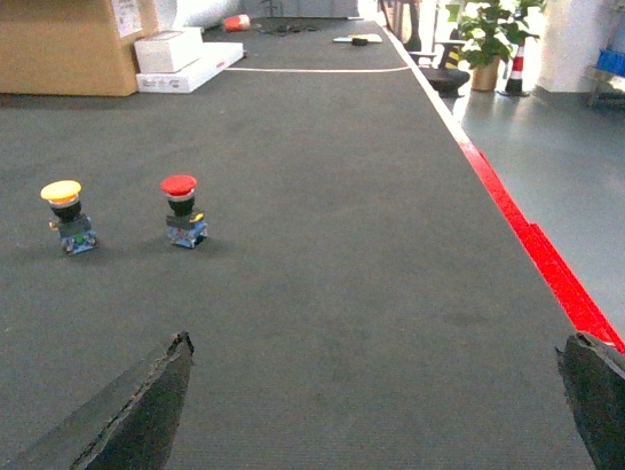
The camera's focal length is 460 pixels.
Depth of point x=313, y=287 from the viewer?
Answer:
47.7 cm
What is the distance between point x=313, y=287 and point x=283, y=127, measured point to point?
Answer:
55.5 cm
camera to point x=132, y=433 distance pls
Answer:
7.6 cm
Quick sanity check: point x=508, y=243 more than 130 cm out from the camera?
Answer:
No
